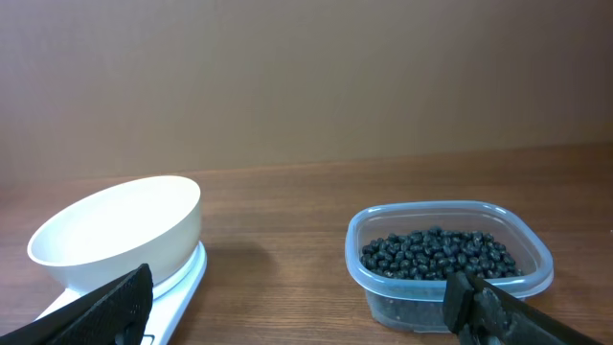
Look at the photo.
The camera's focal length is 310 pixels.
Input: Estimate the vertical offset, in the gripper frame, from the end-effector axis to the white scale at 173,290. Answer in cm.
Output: Down by 17.8 centimetres
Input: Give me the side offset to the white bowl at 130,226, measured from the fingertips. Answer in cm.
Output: Left by 22.5 centimetres
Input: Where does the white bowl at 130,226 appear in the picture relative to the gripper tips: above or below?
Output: Above
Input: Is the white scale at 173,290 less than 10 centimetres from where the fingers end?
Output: No
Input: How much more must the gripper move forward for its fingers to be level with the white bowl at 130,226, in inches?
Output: 10.2 inches
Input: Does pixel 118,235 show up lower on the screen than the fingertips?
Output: No
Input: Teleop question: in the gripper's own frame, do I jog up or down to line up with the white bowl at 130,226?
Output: Down
